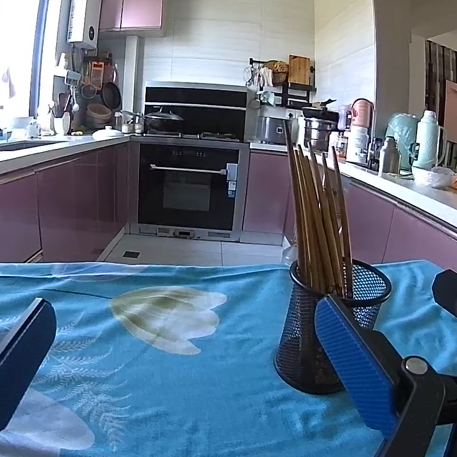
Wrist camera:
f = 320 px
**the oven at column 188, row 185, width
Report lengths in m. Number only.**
0.86

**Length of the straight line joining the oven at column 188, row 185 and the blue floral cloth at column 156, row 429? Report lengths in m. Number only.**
2.32

